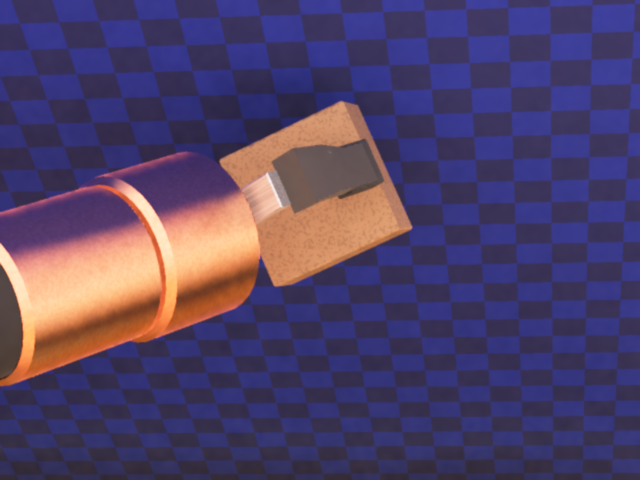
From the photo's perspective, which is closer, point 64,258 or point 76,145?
point 64,258

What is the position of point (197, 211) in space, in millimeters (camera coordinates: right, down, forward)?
(-50, -12, 755)

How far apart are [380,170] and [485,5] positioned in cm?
8.9

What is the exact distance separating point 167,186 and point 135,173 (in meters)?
0.02

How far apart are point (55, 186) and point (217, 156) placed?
89mm

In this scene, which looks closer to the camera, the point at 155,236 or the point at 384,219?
the point at 155,236

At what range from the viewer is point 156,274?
0.74m

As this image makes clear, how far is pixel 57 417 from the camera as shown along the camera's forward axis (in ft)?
3.73

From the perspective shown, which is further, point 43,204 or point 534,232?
point 534,232

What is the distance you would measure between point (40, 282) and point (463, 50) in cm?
23.8

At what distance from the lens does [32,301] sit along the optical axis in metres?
0.70

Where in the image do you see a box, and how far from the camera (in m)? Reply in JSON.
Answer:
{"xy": [327, 220], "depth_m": 0.828}

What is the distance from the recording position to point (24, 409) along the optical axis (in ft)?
3.71

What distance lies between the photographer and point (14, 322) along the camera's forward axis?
0.70m

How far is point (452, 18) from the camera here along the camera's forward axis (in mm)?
816

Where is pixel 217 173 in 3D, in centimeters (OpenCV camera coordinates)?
(-4.3, -2.8, 77.3)

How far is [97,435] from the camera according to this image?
3.784ft

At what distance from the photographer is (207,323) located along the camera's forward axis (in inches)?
40.84
